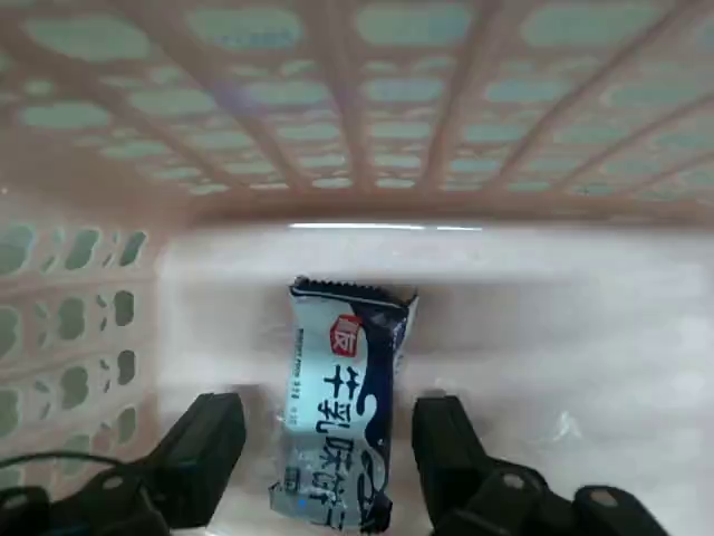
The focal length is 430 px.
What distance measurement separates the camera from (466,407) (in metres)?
0.17

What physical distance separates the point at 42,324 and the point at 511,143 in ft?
0.45

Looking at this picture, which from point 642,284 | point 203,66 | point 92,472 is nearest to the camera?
point 203,66

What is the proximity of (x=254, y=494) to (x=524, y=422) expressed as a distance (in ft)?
0.38

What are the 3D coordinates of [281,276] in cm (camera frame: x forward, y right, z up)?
(17.4, -3.2, -0.1)

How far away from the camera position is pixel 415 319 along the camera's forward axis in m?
0.17

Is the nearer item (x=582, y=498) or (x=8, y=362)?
(x=582, y=498)

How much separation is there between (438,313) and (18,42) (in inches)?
5.71

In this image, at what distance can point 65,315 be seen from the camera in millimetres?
131

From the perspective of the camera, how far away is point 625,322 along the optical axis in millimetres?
168

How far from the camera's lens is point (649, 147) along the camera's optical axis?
0.10 meters

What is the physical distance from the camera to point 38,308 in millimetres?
122

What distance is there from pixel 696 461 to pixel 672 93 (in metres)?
0.16

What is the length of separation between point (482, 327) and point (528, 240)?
3.9 centimetres

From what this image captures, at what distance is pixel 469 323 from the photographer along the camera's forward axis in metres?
0.17

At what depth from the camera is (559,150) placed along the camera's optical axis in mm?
106

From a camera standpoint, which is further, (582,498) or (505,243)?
(505,243)

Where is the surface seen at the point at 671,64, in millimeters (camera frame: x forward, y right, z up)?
(65, 47, 31)

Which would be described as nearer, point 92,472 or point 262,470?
point 92,472

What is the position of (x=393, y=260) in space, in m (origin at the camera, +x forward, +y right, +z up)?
(0.171, 0.013, 0.005)

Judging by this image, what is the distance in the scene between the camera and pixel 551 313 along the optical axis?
0.557 feet

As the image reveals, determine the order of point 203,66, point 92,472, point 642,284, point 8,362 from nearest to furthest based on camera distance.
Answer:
point 203,66
point 8,362
point 92,472
point 642,284
